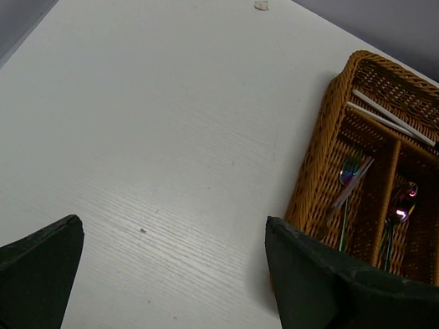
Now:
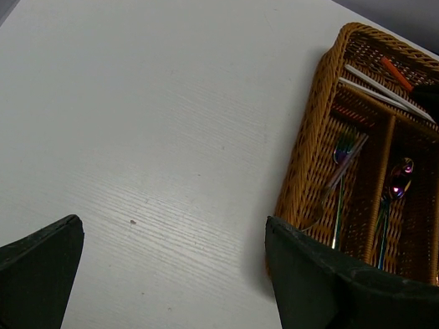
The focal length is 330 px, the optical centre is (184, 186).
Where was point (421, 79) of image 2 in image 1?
[426, 107]
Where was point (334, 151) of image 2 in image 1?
[340, 172]
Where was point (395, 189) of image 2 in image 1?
[400, 212]
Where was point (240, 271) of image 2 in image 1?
[245, 285]
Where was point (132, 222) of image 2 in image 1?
[142, 230]
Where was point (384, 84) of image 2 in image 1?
[390, 111]
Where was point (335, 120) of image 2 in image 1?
[342, 143]
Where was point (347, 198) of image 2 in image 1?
[352, 219]
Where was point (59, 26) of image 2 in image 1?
[82, 40]
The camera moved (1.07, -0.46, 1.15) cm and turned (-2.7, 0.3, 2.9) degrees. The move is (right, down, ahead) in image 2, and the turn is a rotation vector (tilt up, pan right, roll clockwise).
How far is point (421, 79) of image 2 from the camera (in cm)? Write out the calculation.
In image 1: (426, 107)
Lens distortion: small
Without the rotation = (426, 107) rotated by (2.7, -0.3, -2.9) degrees = (422, 78)
Disparity in x = 422 - 421 = 1 px, too small to triangulate
Depth by eye: about 51.0 cm
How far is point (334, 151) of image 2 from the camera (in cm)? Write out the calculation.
In image 1: (340, 172)
Lens distortion: small
Without the rotation = (340, 172) rotated by (2.7, -0.3, -2.9) degrees = (337, 149)
Disparity in x = 337 - 334 = 3 px, too small to triangulate
Depth by eye: about 45.8 cm
